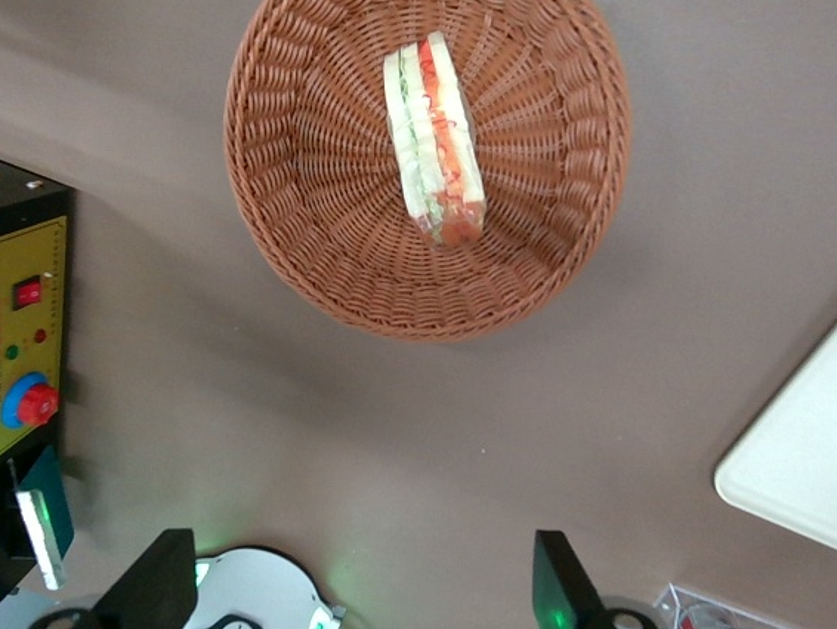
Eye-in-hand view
To reach the round reddish-brown wicker basket @ (306, 213), the sandwich would have to move horizontally in the image, toward the left.
Pushing the cream tray @ (822, 465) to the sandwich moves it, in depth from the camera, closer
Given the location of the cream tray @ (822, 465), the move that brings the round reddish-brown wicker basket @ (306, 213) there in camera terms is 47.6 cm to the right, 22.4 cm down and 4.4 cm forward.
To sit at the horizontal centre of the frame, the red button should move right.
Toward the sandwich, the cream tray @ (822, 465) must move in the image in this vertical direction: up.
Vertical direction in the photo, the cream tray @ (822, 465) to the red button: up.
